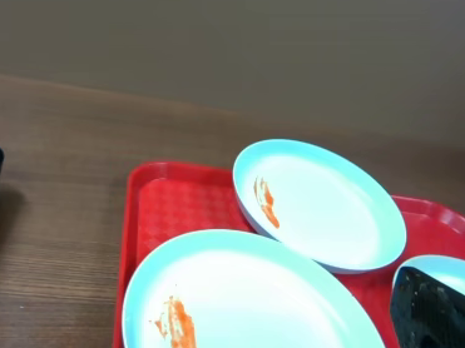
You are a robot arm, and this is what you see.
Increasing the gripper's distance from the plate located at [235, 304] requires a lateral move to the left.
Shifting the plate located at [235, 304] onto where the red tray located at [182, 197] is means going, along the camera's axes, 42 mm left, 70 mm up and 105 mm forward.
